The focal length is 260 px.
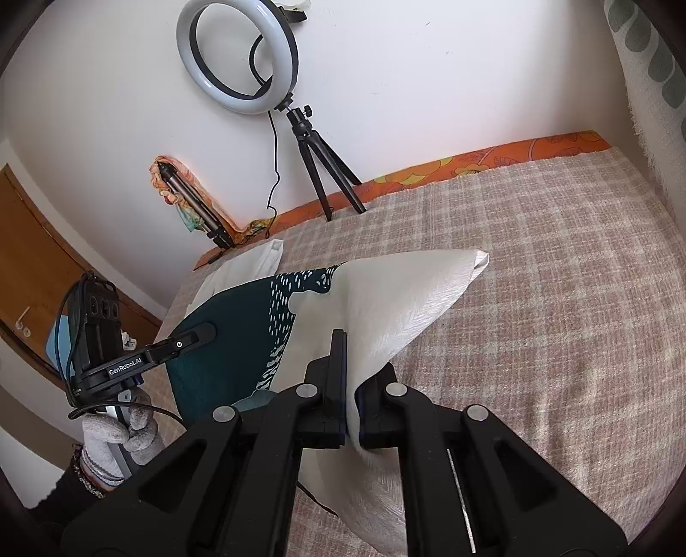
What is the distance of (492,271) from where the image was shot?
0.777 feet

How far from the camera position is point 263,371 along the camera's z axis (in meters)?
0.20

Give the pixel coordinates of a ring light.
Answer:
(240, 56)

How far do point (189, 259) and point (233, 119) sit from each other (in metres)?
0.69

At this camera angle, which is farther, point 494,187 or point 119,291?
point 119,291

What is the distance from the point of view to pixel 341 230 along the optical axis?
0.43 meters

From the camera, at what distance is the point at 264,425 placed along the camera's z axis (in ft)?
0.20

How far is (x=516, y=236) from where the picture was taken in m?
0.24

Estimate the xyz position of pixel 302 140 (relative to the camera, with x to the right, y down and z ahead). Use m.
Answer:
(-0.067, -0.208, 0.381)

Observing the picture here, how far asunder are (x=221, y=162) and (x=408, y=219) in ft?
1.47

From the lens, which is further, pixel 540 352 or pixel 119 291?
pixel 119 291

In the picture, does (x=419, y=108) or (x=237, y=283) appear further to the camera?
(x=237, y=283)

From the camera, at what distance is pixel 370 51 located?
0.971ft

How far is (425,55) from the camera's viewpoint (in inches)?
11.10

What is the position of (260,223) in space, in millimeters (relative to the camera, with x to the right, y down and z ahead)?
(-215, -122, 649)

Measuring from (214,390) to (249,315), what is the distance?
0.08 metres

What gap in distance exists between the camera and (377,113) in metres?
0.38

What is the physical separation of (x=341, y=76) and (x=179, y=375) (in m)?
0.46
